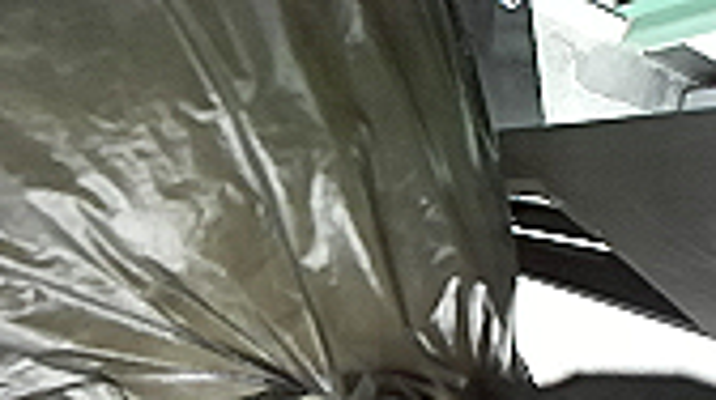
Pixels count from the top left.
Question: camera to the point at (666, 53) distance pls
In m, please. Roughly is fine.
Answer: 1.11

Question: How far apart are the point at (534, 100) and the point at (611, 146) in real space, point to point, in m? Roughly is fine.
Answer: 0.53

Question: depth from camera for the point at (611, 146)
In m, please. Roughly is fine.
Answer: 0.13

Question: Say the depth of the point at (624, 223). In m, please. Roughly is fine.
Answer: 0.13

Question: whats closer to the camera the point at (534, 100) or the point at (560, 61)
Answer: point at (534, 100)

